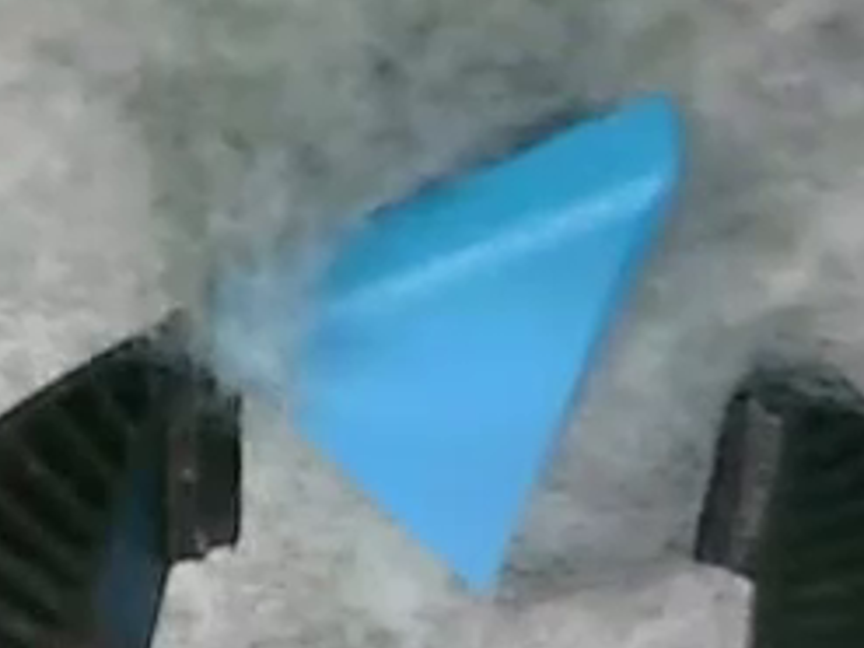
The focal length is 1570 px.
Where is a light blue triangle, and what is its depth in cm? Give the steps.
Location: (487, 302)
Opposite edges: (344, 236), (600, 356)
Size in pixels = √((600 - 344)² + (356 - 236)²) = 283 px
Physical size ≈ 1.9 cm
Depth = focal length × physical size / size in pixels = 1570 × 1.9 / 283 = 10.5 cm
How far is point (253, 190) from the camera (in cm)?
10.3
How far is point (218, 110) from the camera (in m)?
0.10
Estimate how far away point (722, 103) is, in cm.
9.6
